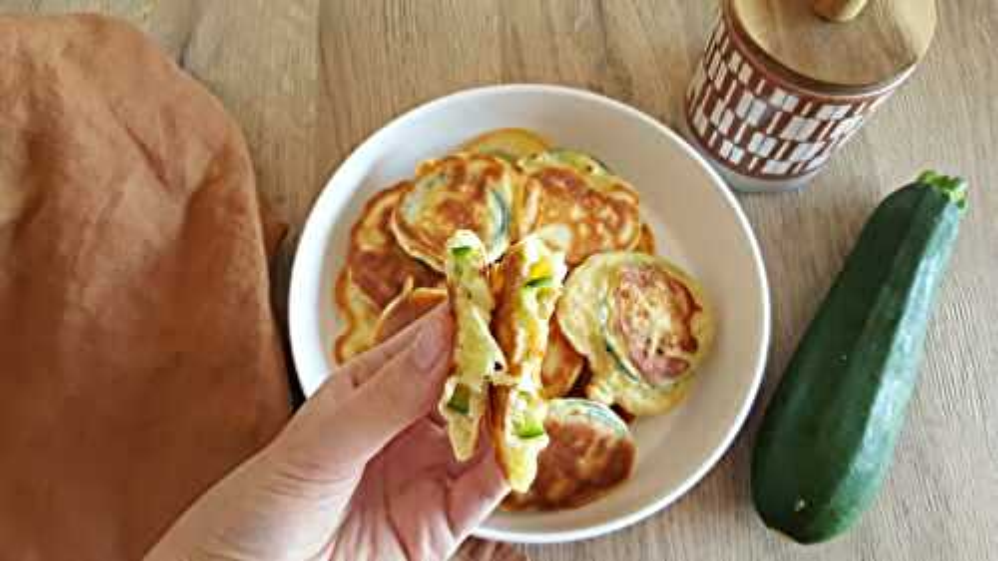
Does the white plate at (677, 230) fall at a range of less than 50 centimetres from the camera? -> No
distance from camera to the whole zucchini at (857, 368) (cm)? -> 68.5 centimetres
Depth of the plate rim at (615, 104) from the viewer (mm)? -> 747 millimetres
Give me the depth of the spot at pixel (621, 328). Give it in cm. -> 71.0 centimetres
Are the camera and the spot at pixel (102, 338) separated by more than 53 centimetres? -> Yes
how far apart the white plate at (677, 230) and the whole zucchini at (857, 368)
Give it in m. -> 0.125 metres
